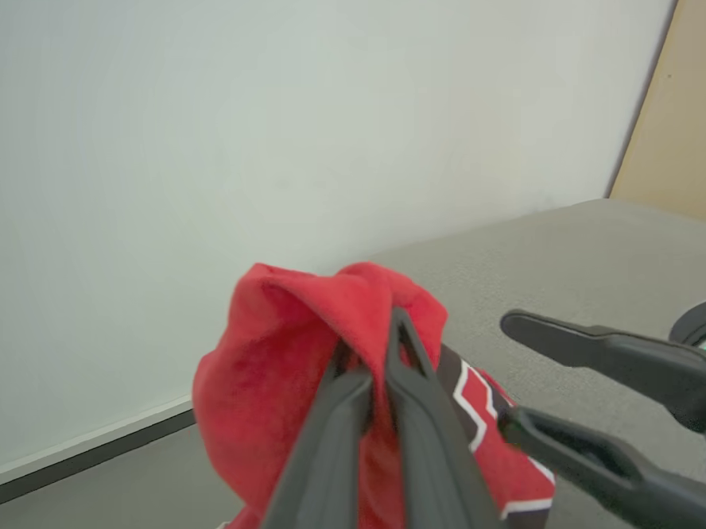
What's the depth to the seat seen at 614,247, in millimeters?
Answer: 727 millimeters
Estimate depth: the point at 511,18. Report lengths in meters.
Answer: 0.854 meters
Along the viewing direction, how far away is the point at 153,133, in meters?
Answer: 0.530 meters
